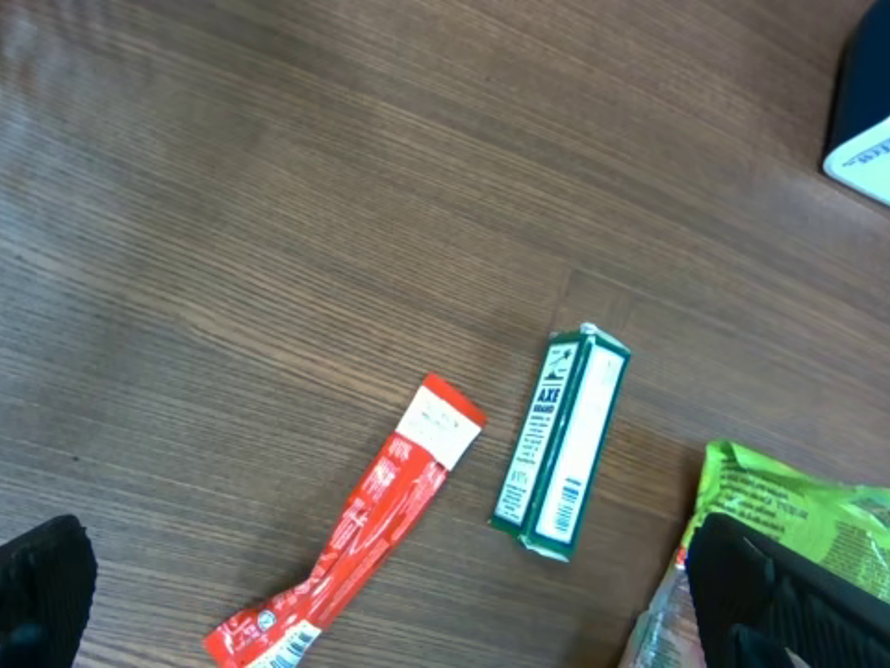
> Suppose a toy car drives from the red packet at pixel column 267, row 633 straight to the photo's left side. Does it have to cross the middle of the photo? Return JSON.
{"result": "no"}
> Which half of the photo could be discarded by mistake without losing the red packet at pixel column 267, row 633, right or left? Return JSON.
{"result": "right"}
